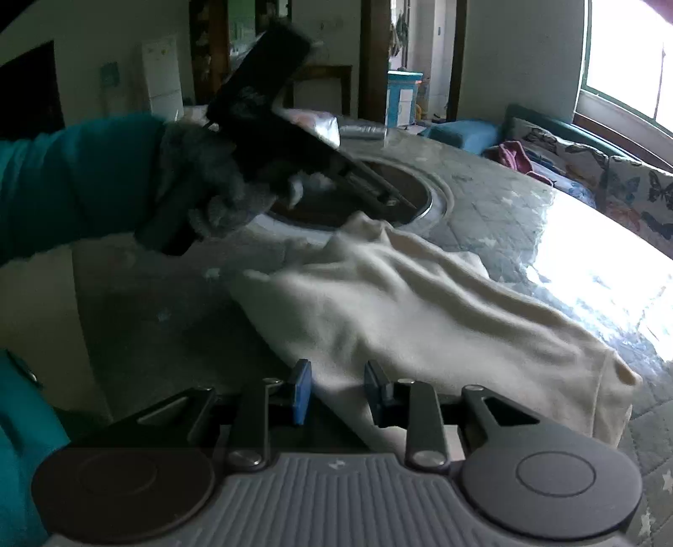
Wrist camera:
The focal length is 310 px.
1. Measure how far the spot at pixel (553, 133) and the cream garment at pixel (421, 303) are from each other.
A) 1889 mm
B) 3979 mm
A)
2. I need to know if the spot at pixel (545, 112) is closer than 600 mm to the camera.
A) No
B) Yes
A)
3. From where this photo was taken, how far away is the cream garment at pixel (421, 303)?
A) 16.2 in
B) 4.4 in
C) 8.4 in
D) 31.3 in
C)
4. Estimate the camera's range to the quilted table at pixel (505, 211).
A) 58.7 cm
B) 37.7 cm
B)
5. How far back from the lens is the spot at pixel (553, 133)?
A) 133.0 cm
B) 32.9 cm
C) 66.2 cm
A)
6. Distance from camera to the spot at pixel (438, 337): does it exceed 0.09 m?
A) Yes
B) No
A)
